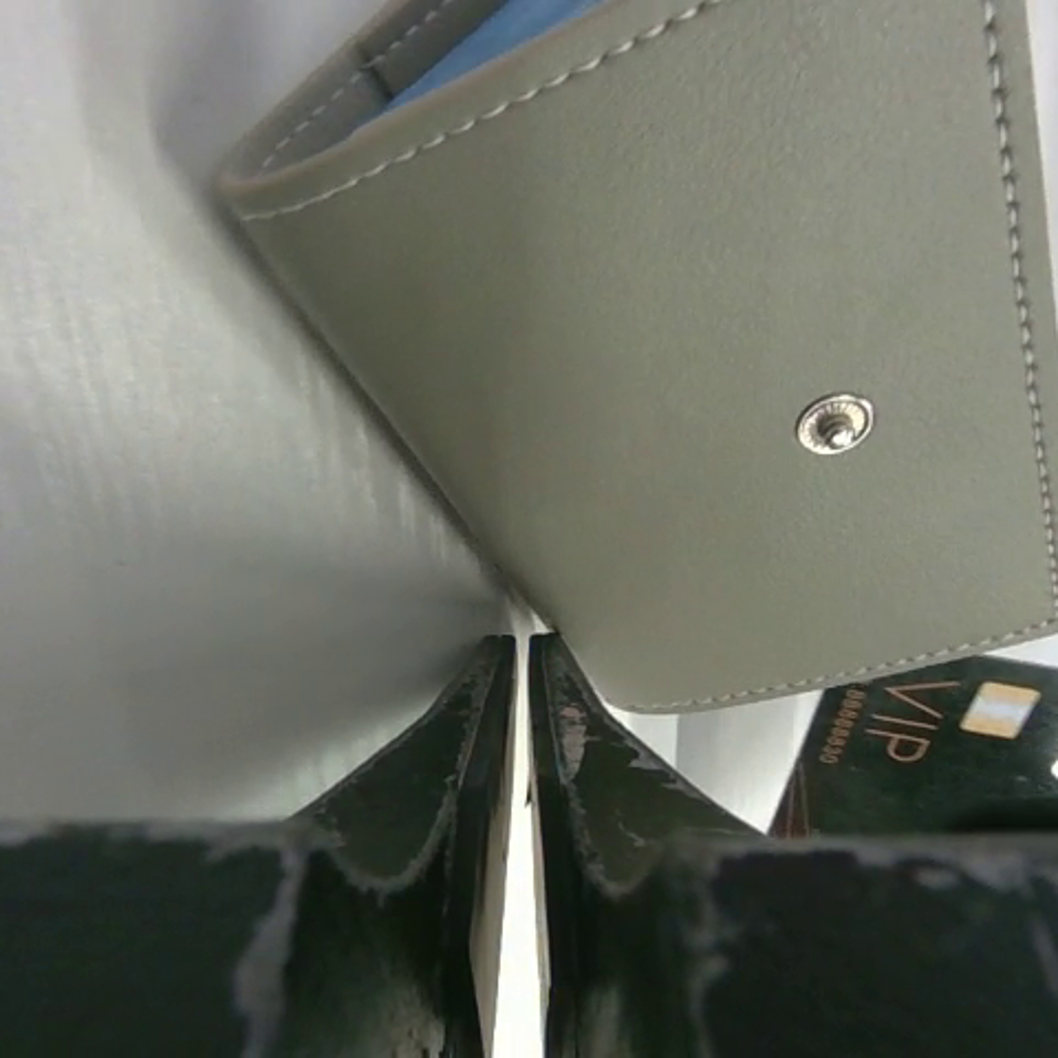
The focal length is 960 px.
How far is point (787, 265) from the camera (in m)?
0.100
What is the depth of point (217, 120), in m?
0.096
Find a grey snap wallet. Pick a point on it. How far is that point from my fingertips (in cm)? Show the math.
Where the fingertips would meet: at (514, 651), depth ≈ 14.9 cm
Grey snap wallet: at (657, 258), depth ≈ 9.9 cm
Forward = object depth - fingertip depth = 9.9 - 14.9 = -5.0 cm
Right of the fingertips ≈ 1.6 cm
Down from the fingertips ≈ -4.7 cm
Straight-line distance = √(forward² + right² + down²) = √((-5.0)² + 1.6² + (-4.7)²) = 7.0 cm
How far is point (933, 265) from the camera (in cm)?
10.0
